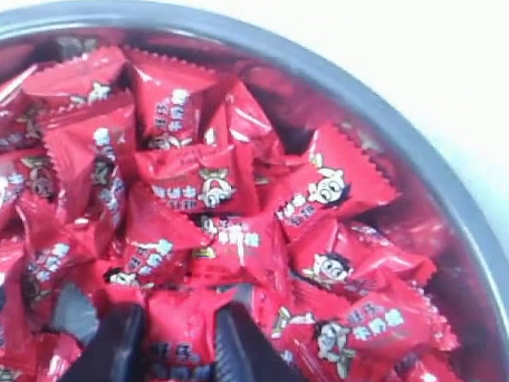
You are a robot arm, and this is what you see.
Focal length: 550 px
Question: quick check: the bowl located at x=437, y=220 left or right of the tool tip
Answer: Right

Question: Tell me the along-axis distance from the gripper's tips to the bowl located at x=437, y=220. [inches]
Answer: 1.6 inches

